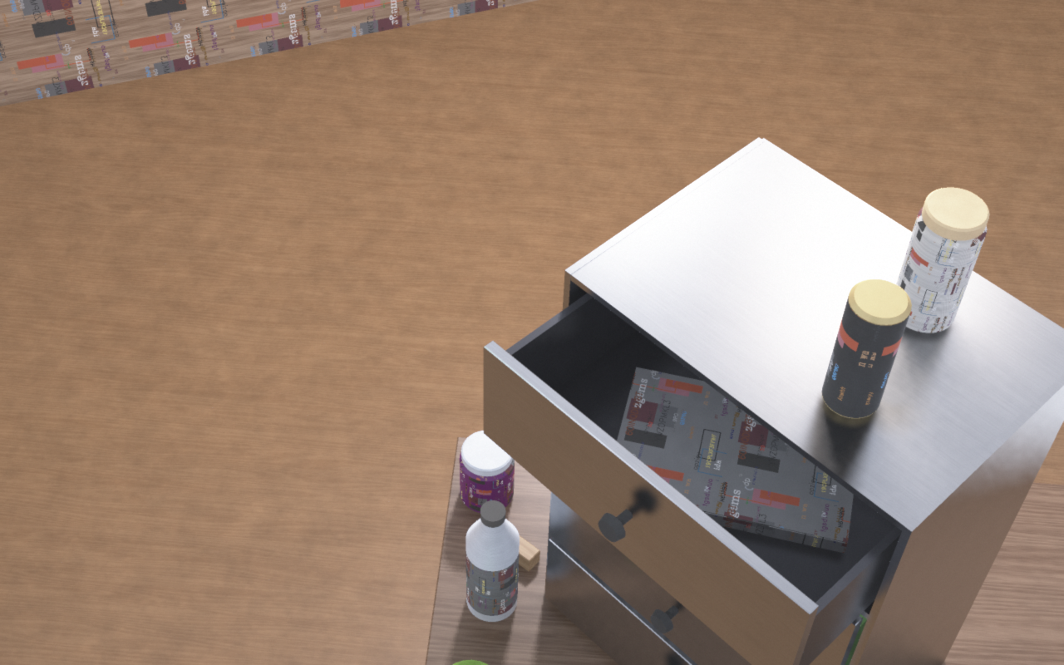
Input: Find the difference in distance from the camera, the book seen at <731, 463> versus the can seen at <865, 347>. I need it in meters.
Output: 0.19 m.
Input: What is the depth value of point <794, 374> (meters)?
Output: 1.31 m.
Input: Find the depth of the jar seen at <485, 472>. I need it in meters.
Output: 1.84 m.
